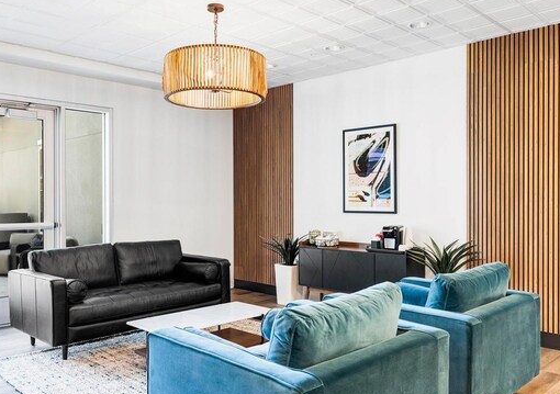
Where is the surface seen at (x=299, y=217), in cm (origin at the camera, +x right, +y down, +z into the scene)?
(24, 26, 626)

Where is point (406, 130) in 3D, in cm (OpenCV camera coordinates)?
(132, -70, 527)

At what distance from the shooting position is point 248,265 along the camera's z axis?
6831 mm

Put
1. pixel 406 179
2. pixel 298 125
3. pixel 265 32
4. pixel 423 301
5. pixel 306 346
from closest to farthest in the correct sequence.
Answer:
pixel 306 346 → pixel 423 301 → pixel 265 32 → pixel 406 179 → pixel 298 125

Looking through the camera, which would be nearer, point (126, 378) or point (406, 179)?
point (126, 378)

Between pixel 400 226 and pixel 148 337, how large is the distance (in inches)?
136

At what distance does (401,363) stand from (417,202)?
11.1 feet

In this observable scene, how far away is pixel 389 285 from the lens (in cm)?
225

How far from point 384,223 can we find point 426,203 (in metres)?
0.52

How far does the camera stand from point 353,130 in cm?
570

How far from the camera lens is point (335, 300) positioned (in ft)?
6.70

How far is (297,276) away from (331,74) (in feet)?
7.90

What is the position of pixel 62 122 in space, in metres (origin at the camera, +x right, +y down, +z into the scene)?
(-2.36, -0.81, 5.31)

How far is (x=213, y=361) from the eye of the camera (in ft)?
6.14

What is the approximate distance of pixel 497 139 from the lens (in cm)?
464

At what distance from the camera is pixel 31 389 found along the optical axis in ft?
10.3

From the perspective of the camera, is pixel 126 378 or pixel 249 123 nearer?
pixel 126 378

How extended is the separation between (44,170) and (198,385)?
4.09 metres

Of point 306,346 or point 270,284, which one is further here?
point 270,284

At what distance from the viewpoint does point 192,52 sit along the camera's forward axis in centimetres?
315

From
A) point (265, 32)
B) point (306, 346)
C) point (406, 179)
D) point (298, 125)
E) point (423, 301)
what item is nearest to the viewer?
point (306, 346)

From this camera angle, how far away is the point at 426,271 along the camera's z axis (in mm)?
5049

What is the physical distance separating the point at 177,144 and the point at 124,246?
6.12 ft
